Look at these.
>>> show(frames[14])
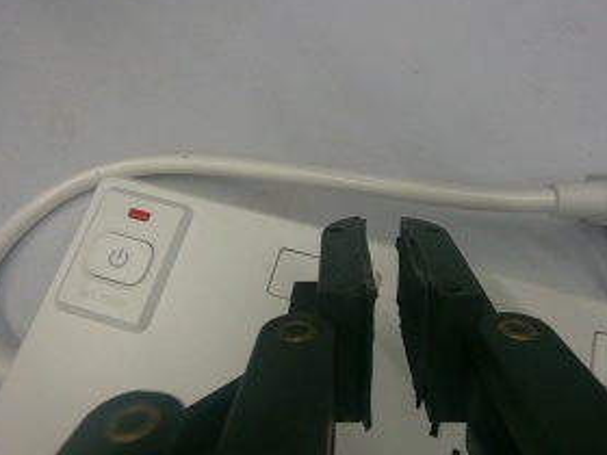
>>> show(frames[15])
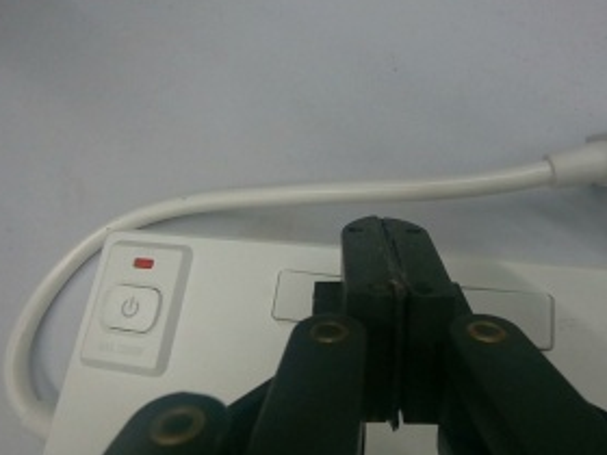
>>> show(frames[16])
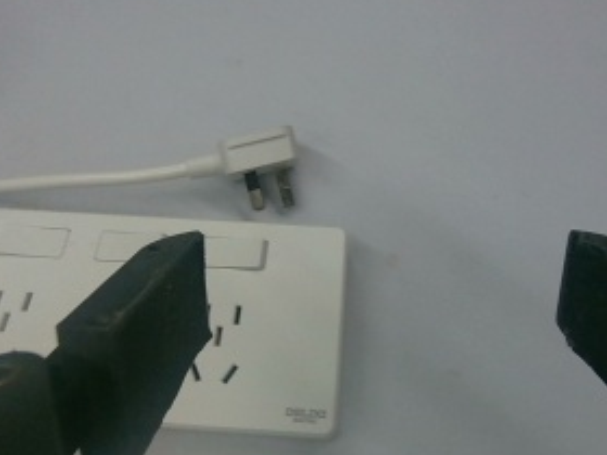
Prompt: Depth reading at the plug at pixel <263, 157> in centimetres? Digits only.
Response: 21.7

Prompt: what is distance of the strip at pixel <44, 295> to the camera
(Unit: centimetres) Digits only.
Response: 20.4

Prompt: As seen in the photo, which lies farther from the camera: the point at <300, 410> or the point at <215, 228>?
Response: point at <215, 228>

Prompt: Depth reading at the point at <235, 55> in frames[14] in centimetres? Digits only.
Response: 19.2

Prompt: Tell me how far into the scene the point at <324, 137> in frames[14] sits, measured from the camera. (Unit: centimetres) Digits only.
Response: 17.5

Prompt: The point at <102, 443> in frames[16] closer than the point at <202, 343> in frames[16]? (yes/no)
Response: Yes.

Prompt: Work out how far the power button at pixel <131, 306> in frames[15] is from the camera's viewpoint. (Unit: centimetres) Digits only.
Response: 14.6

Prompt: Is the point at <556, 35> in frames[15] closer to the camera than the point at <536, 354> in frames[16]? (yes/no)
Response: Yes.

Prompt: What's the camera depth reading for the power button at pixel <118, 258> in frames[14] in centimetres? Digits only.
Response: 14.1

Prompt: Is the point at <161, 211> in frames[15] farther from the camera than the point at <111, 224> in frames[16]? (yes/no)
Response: No.

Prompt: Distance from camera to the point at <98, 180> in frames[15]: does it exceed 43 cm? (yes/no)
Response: No.

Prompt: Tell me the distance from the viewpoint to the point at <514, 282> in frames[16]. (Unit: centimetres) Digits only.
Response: 21.5

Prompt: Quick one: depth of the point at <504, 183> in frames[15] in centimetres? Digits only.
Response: 13.0

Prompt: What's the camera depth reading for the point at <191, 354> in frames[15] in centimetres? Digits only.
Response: 13.8

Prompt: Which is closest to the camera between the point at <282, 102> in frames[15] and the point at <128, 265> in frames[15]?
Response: point at <128, 265> in frames[15]

